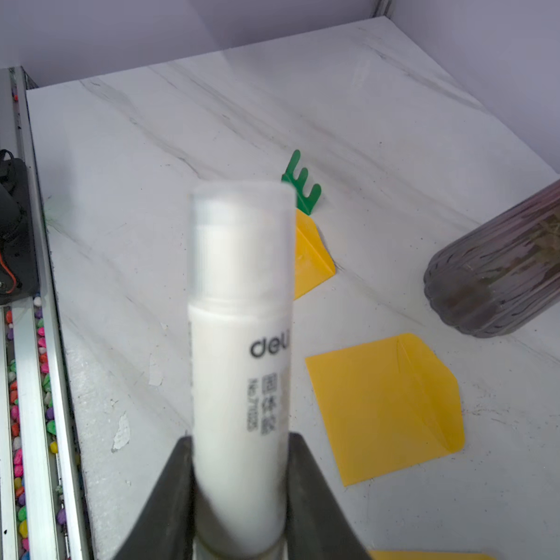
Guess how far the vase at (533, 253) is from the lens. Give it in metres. Approx. 0.256 metres
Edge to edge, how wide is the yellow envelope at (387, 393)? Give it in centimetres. Approx. 14.1 centimetres
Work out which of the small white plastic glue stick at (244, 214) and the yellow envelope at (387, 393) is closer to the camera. The small white plastic glue stick
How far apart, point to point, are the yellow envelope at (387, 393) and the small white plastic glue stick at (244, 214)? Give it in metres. Approx. 0.322 metres
